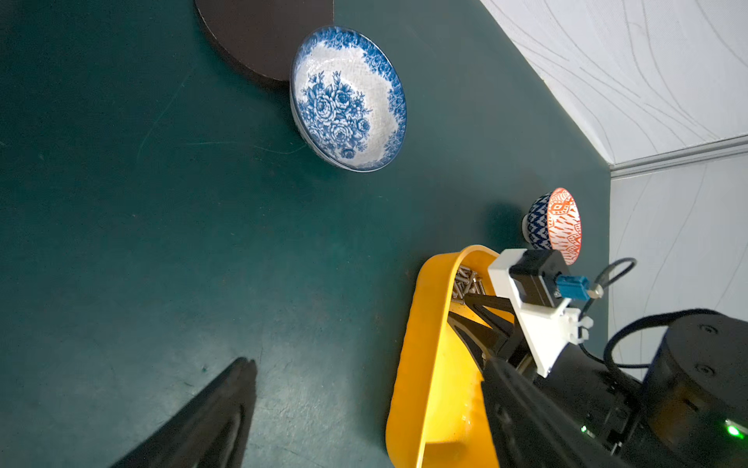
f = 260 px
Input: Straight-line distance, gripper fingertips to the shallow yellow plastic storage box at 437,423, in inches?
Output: around 11.2 in
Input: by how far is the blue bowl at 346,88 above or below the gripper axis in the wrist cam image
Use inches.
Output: 3.4 in up
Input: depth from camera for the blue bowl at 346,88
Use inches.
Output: around 10.3 in
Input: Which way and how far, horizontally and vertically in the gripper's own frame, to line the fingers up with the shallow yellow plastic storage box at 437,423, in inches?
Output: 3.2 in right and 9.7 in down
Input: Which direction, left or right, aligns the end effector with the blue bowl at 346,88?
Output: left
